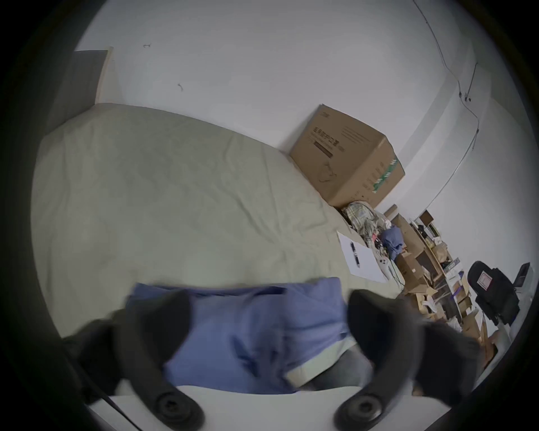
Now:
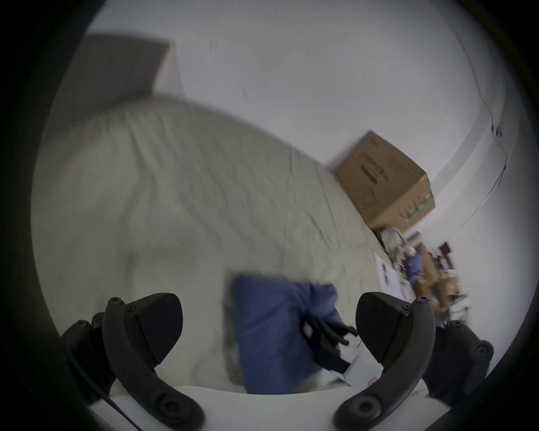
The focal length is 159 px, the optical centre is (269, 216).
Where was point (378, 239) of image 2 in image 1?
[343, 217]
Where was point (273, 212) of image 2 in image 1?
[183, 201]
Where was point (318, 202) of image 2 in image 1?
[255, 183]
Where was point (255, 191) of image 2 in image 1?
[166, 182]
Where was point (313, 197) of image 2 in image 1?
[248, 180]
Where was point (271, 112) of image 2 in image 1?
[211, 103]
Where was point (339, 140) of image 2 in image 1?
[288, 120]
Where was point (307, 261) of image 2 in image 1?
[221, 251]
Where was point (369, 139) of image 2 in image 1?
[321, 113]
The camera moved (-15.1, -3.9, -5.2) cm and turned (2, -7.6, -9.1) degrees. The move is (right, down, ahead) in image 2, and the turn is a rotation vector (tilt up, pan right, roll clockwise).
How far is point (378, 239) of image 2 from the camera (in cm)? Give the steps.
Match in image 1: (343, 217)
Lens distortion: too large to triangulate
Depth ≈ 83.7 cm
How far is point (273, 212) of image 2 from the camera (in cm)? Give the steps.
Match in image 1: (183, 201)
Lens distortion: too large to triangulate
Depth ≈ 39.9 cm
